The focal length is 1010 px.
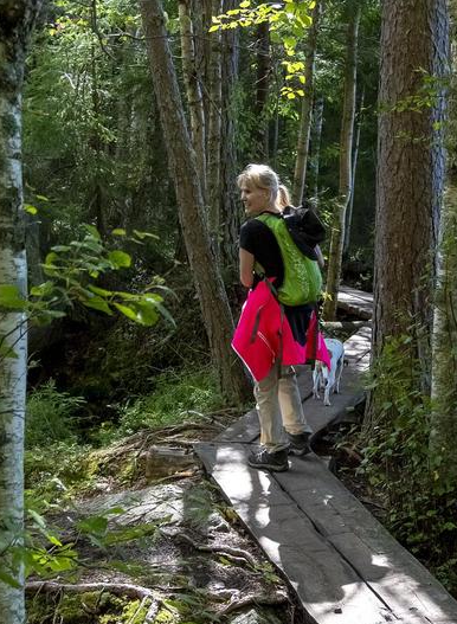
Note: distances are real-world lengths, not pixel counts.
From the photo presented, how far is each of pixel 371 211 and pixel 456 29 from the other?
1915 cm

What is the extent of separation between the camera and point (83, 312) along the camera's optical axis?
51.7ft

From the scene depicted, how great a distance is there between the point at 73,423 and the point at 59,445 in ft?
9.53

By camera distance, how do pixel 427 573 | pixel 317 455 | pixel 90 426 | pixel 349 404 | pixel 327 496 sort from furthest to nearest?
pixel 90 426
pixel 349 404
pixel 317 455
pixel 327 496
pixel 427 573

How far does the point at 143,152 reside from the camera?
49.2 feet

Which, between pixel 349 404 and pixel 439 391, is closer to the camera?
pixel 439 391

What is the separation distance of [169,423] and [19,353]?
6992 millimetres

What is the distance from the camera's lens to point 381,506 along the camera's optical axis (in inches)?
316

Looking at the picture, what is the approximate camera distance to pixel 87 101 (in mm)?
14236

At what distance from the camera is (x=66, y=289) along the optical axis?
3021 millimetres

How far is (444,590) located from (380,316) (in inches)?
132

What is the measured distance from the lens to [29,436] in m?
11.5

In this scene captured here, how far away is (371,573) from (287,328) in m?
2.14

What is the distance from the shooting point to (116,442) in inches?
403

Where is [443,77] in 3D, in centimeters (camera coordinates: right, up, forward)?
(151, 165, 689)

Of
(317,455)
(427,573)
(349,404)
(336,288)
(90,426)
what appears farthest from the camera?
(336,288)

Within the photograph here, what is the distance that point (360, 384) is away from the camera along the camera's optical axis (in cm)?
873

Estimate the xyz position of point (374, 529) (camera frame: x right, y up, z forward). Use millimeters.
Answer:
(996, -1463, 6981)

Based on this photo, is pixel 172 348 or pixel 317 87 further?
pixel 317 87

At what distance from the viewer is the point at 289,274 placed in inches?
305

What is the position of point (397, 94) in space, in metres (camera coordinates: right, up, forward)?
(1.53, 1.97, 8.92)

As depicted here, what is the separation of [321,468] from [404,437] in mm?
770

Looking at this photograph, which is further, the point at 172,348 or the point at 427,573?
the point at 172,348
